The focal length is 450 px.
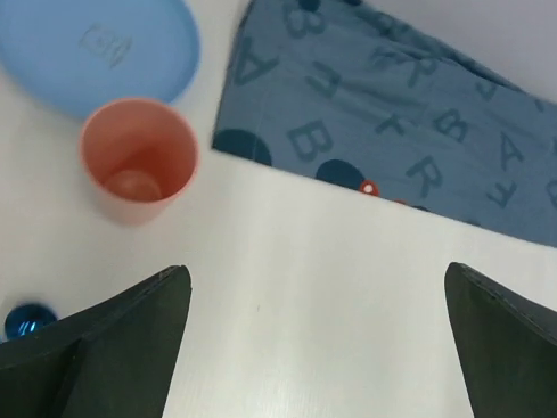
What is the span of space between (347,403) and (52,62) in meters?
0.469

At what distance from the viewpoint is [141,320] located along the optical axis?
0.112m

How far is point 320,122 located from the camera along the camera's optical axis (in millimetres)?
561

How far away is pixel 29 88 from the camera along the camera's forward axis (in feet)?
1.464

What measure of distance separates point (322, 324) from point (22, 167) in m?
0.336

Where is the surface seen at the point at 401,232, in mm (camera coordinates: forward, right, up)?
(557, 157, -31)

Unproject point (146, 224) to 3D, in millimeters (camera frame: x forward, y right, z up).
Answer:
(454, -131, -16)

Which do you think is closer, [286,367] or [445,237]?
[286,367]

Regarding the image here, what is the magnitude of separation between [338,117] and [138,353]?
0.501 meters

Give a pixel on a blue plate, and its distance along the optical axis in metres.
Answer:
(91, 25), 0.492 metres

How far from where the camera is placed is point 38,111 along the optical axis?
17.72 inches

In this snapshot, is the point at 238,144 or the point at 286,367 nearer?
the point at 286,367

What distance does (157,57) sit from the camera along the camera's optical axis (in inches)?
19.99

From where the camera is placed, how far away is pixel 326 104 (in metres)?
0.571

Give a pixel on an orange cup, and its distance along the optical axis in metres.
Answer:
(139,160), 0.449 metres

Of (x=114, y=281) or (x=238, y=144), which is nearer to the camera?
(x=114, y=281)

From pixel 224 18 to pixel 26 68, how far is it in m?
0.228

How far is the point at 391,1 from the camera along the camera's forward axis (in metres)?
0.598

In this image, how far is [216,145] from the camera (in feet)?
1.648
